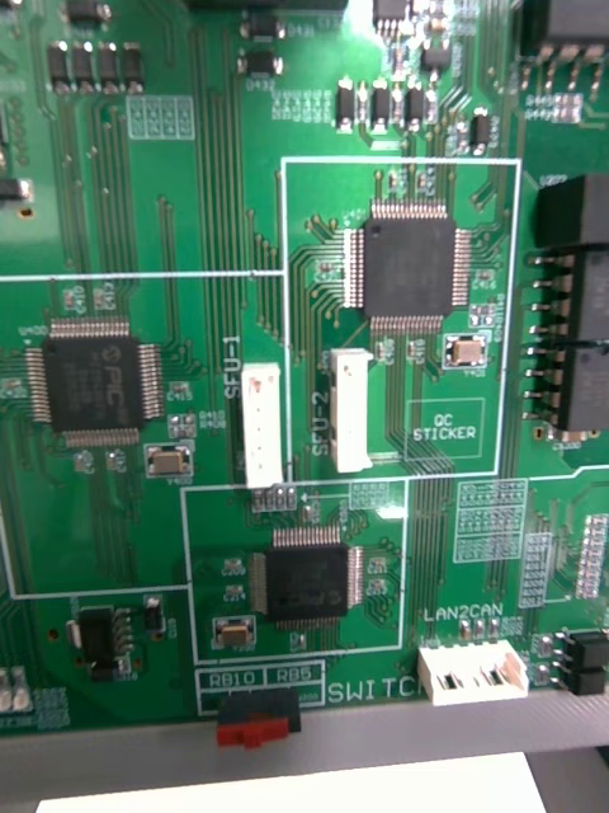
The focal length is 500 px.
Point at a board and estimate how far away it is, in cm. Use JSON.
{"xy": [183, 447], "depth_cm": 5.6}
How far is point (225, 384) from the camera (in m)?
0.054
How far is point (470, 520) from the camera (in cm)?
6.1
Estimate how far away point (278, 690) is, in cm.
6.4
